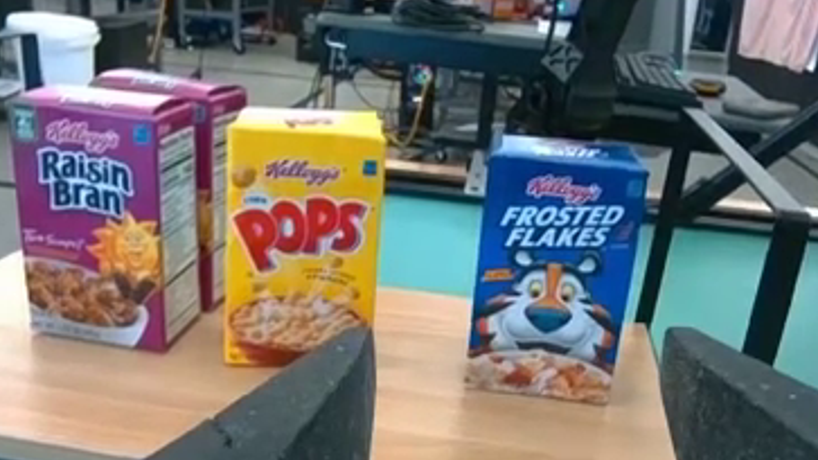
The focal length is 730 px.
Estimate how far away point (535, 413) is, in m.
0.34
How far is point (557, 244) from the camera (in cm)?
33.2
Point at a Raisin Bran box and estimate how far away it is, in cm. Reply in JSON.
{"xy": [98, 222], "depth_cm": 34.8}
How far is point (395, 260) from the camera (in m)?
0.58
